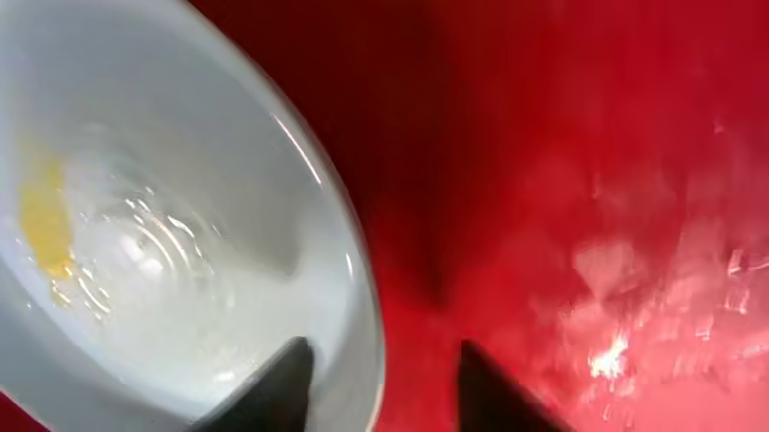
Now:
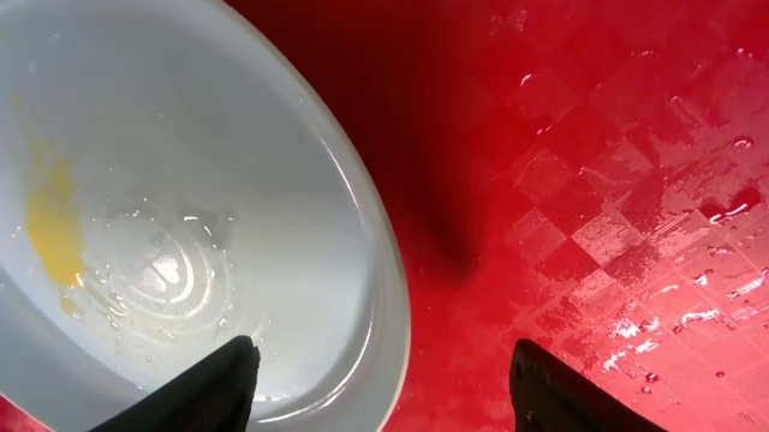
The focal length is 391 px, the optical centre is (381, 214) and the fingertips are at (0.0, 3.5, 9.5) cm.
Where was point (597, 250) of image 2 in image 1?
[598, 282]
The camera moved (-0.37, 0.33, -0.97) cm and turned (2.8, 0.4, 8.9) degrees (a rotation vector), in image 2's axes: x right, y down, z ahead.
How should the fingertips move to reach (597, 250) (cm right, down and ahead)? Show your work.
Same point in image 1: (598, 282)
Lens distortion: small
Corrected for the turn = (598, 282) rotated by (-2.8, -0.4, -8.9) degrees = (605, 267)
Shift in y = 267 − 250 = 17 px
Pixels from centre = 267 − 214 = 53 px
Depth = (focal length × move down − pixels from centre × move ahead) ÷ shift = (391 × 0.33 − 53 × (-0.97)) ÷ 17 = (129.03 − (-51.41)) ÷ 17 = 180.44 ÷ 17 = 10.6 cm
Right of the camera = (x − centre x) × depth ÷ focal length = (597 − 381) × 10.6 ÷ 391 = 5.9 cm
Down from the camera = (y − centre y) × depth ÷ focal length = (250 − 214) × 10.6 ÷ 391 = 1.0 cm
From the fingertips = (right, down, depth) − fingertips = (5.9, 1.0, 10.6) − (0.0, 3.5, 9.5) = (5.9, -2.5, 1.1) cm
Between the fingers? no
